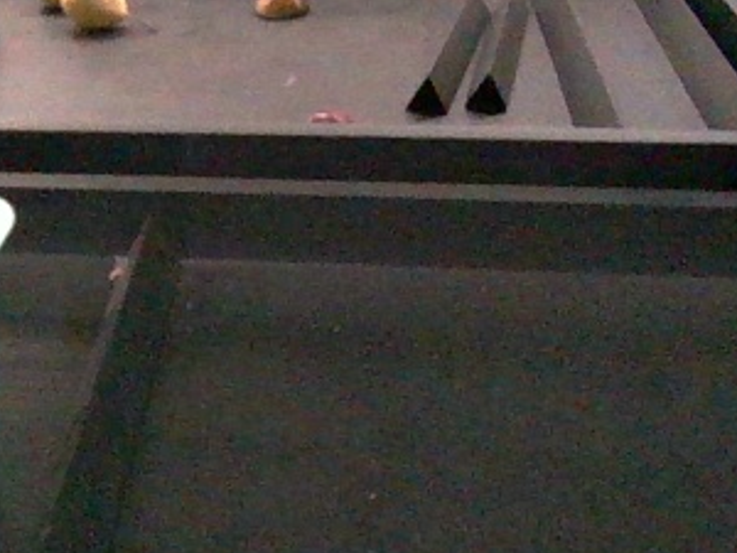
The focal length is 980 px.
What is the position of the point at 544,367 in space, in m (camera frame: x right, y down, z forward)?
(0.134, 0.071, 0.777)

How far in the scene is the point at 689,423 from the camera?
0.73 m

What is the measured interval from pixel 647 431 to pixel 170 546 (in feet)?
1.14

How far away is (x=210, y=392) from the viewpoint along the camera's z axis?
2.424 feet

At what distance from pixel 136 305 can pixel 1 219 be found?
21.5cm

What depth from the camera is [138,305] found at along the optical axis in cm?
74.6

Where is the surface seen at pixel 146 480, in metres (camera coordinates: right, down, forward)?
(-0.154, 0.141, 0.661)

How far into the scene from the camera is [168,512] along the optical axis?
636mm

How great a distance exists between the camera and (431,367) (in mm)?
773

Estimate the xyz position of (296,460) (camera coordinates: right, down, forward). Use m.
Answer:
(-0.052, 0.129, 0.683)

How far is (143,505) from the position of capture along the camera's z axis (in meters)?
0.64

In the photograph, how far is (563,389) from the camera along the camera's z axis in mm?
756

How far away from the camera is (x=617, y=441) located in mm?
712

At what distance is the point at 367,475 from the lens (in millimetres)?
673
